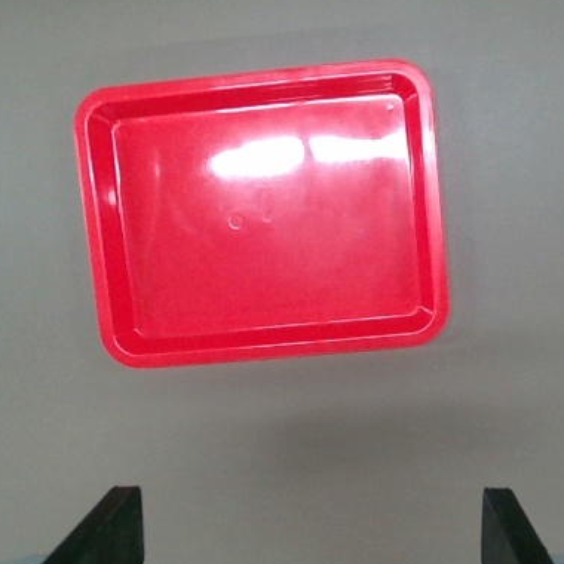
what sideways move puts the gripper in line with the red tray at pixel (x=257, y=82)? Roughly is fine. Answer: left 7 centimetres
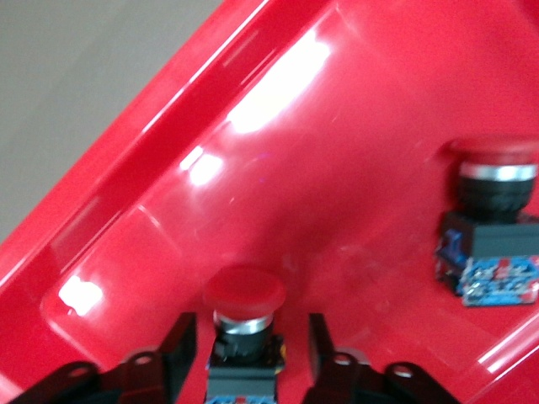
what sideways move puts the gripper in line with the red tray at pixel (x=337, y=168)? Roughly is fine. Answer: right 4 centimetres
